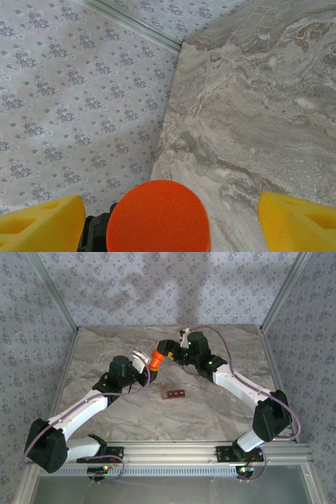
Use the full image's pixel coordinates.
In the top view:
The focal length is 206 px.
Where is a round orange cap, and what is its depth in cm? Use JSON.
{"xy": [158, 214], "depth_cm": 10.2}
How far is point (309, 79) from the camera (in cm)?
32.0
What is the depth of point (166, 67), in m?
0.77
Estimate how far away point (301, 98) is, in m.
0.32
